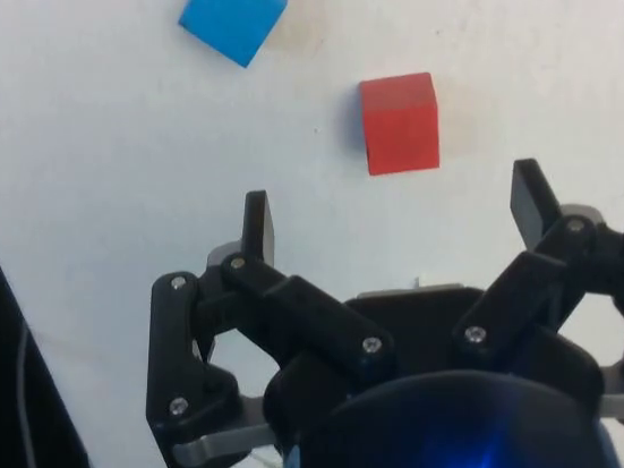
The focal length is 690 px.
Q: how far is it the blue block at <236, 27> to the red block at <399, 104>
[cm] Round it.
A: 12 centimeters.
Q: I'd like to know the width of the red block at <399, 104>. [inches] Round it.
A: 2 inches.
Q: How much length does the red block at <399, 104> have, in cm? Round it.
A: 7 centimeters.
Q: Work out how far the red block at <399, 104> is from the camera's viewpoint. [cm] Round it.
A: 45 centimeters.
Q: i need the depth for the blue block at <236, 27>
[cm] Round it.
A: 42 centimeters.
